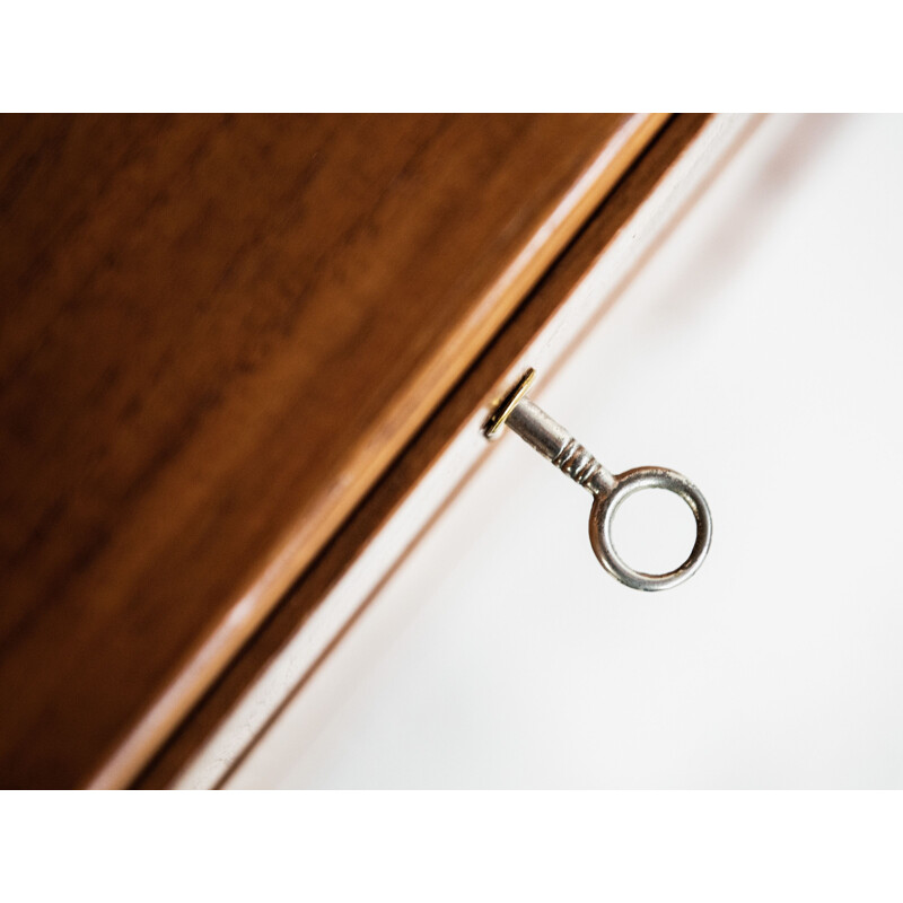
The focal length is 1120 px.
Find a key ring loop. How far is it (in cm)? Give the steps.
Position in the image: (613, 505)
Opposite edges: (616, 578), (680, 474)
Size in the image = sqrt((680 - 616)^2 + (578 - 474)^2) = 122 px
True size ≈ 2.2 cm
Distance = focal length * true size / size in the image = 1120 * 2.2 / 122 = 20.2 cm
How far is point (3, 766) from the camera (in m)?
0.18
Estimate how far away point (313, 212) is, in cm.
19.1
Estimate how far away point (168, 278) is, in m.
0.19
